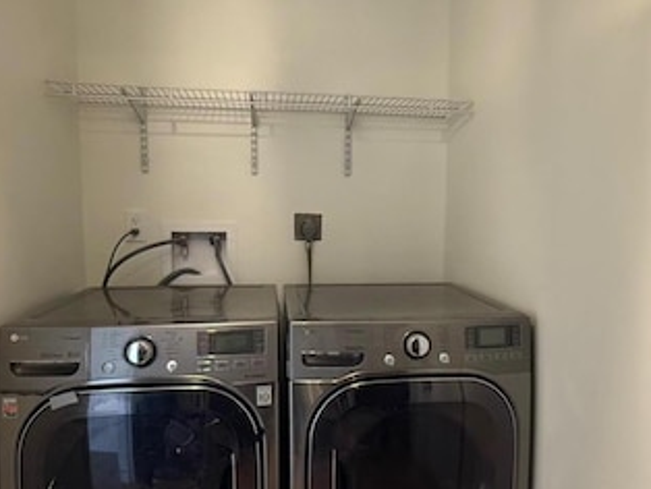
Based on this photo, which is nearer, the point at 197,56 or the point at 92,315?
the point at 92,315

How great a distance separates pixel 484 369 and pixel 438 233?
93 cm

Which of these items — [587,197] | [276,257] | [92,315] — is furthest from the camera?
[276,257]

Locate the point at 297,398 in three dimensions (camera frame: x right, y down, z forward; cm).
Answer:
(-6, 39, 132)

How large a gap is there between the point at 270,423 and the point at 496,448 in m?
0.61

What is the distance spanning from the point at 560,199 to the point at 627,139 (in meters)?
0.26

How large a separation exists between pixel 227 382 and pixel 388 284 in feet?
2.91

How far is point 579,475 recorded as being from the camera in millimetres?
1204

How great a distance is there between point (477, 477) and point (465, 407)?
0.70 feet

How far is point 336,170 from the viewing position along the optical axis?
213 cm

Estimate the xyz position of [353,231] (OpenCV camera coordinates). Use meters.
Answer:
(0.12, -0.05, 2.14)

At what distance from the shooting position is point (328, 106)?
2087 mm

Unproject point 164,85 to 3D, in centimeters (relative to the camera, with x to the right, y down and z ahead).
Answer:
(-59, -59, 202)

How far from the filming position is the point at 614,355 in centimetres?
108

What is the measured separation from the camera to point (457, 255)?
80.5 inches

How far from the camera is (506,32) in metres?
1.63

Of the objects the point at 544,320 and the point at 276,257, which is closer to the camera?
the point at 544,320

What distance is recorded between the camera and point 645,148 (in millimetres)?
1005

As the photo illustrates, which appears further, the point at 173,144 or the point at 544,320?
the point at 173,144

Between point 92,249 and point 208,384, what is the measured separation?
98 centimetres

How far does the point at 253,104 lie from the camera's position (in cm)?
205

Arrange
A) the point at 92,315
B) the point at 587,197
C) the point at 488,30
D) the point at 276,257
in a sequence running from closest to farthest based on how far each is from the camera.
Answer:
the point at 587,197, the point at 92,315, the point at 488,30, the point at 276,257

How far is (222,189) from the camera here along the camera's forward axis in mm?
2070
